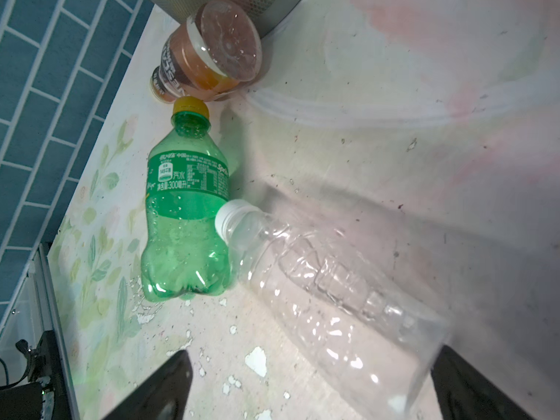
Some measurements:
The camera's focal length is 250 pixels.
If paint floods the photo upward from the bottom, does the brown bottle at (210,55) stay clear of it longer than the green bottle at (186,253)? -> yes
Which way, right or left, would I slide the gripper in a photo edit to move it away from the green bottle at (186,253)? -> right
If a scanner read this picture from top to bottom, which of the brown bottle at (210,55) or the green bottle at (186,253) would get scanned first? -> the brown bottle
